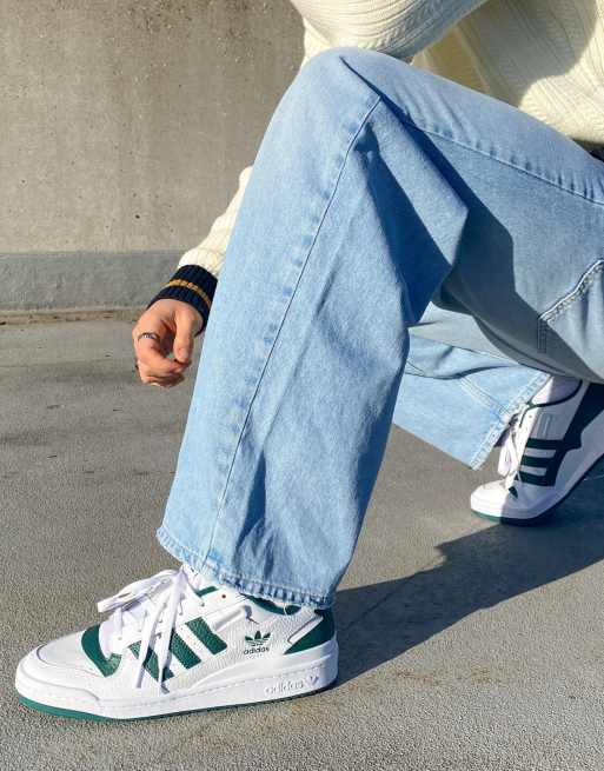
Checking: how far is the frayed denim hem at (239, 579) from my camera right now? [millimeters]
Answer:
1434 millimeters
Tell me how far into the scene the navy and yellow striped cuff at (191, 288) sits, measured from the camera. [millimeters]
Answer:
1588 millimeters
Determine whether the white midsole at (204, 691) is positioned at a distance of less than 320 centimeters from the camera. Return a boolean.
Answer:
True
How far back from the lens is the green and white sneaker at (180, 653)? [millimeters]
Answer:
1480 millimeters
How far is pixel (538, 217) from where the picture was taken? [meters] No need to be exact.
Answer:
1.48 meters
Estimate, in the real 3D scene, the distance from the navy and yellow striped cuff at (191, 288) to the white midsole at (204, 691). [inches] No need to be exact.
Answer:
16 inches
